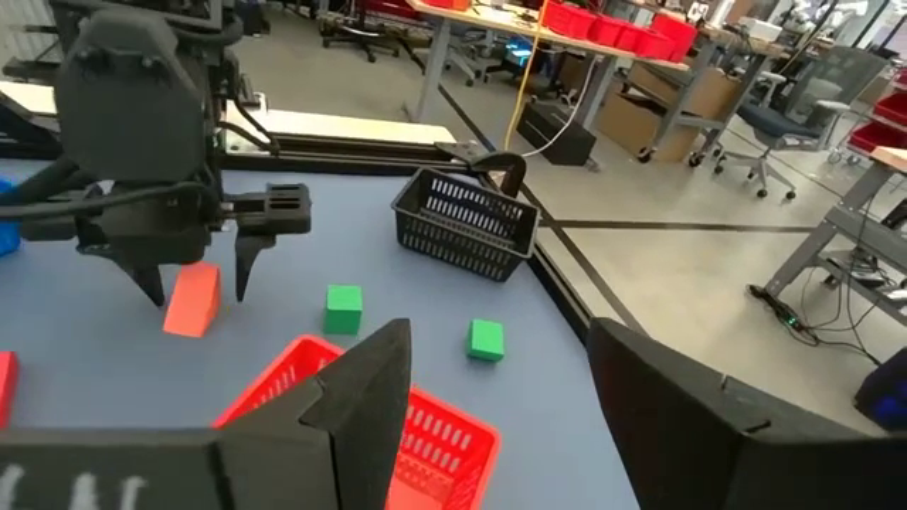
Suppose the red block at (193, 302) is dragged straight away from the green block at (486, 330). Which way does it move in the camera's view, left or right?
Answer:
left
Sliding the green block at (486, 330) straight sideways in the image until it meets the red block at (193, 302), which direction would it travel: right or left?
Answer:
left
